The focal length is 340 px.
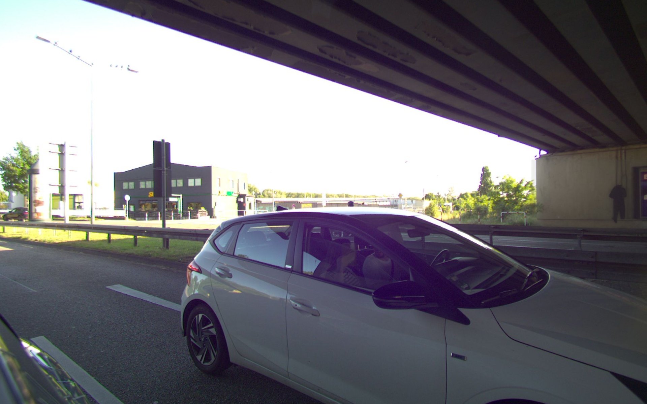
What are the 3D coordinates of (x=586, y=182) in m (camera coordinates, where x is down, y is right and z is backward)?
(-1.07, 15.82, -19.87)

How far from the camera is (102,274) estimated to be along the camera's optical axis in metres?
7.62

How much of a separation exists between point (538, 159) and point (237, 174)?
140ft

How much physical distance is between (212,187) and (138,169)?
1349 cm

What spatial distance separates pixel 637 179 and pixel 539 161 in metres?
4.75

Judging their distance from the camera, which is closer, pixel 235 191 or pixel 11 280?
pixel 11 280

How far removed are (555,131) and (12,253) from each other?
77.3 ft

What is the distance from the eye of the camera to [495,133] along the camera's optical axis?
54.5ft

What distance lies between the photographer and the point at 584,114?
15529 mm

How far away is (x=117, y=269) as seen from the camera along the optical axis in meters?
8.25

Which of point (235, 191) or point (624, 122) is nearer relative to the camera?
point (624, 122)

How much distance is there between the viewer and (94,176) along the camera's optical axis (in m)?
19.3

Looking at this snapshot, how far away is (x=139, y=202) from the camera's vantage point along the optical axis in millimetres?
51539

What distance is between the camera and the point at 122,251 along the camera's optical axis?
10.3 meters

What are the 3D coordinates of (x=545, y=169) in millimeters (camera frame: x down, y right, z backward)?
(-1931, 14353, -21302)

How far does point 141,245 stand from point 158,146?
3.76 metres

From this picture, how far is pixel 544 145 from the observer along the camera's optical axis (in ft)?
65.5

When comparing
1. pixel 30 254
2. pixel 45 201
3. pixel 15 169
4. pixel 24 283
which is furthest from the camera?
pixel 15 169

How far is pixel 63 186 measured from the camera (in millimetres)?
20939

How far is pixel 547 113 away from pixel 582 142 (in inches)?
283

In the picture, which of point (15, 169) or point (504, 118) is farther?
point (15, 169)

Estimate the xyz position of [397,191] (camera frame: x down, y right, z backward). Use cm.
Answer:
(-81, 714, -3049)

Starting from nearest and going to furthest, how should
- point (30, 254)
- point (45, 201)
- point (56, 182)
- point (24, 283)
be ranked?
point (24, 283) < point (30, 254) < point (56, 182) < point (45, 201)
